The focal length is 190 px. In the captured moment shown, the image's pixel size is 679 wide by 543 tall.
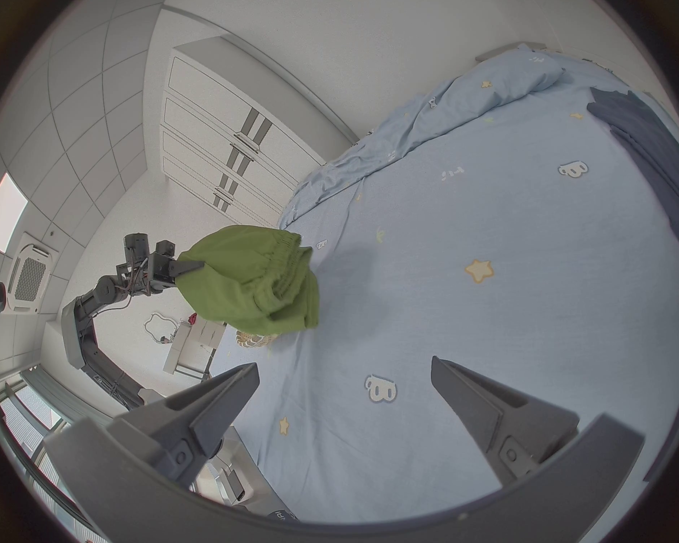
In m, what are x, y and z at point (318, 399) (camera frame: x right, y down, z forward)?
(-0.036, 0.216, 0.278)

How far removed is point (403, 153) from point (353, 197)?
21.5cm

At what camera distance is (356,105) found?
46.74 inches

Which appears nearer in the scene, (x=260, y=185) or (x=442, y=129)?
(x=442, y=129)

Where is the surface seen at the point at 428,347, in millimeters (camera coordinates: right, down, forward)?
(109, 93, 207)

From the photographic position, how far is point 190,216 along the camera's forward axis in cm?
232.0

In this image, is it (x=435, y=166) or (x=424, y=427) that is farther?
(x=435, y=166)

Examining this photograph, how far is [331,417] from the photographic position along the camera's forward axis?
0.24m

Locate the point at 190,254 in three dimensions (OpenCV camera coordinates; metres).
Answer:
(-0.291, -0.034, 0.306)

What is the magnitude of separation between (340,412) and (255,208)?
6.863 feet

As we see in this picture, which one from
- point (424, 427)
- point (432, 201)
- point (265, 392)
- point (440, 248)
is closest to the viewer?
point (424, 427)

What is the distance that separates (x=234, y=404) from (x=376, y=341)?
232mm

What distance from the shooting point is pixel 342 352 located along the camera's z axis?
0.988ft

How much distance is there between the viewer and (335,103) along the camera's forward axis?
3.972 feet

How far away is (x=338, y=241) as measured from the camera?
51.5cm

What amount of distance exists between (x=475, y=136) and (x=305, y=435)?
708mm

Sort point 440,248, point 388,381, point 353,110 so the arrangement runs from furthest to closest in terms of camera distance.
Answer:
1. point 353,110
2. point 440,248
3. point 388,381

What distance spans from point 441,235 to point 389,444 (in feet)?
0.99

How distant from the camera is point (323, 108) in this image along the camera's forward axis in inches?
49.46

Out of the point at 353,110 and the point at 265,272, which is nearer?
the point at 265,272

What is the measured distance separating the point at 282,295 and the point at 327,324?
0.13m

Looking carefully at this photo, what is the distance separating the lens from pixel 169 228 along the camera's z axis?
2237mm

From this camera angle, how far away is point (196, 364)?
2.45 m
